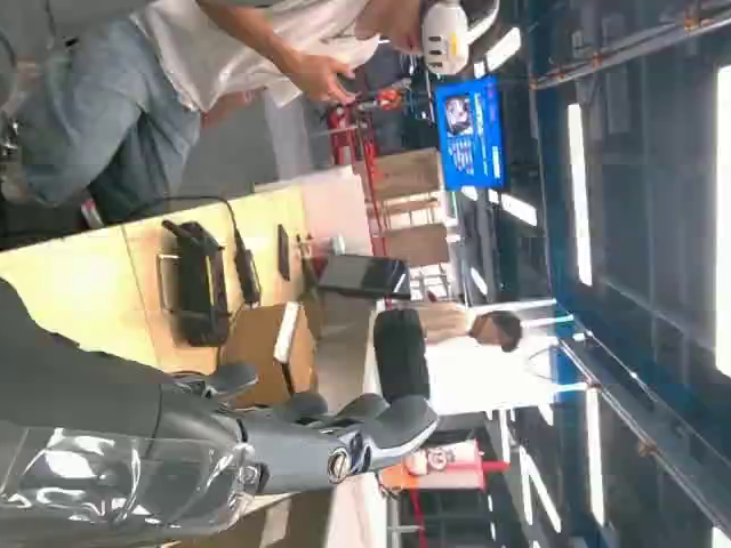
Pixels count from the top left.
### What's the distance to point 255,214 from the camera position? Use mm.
1182 millimetres.

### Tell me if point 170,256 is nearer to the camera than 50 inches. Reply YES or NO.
YES.

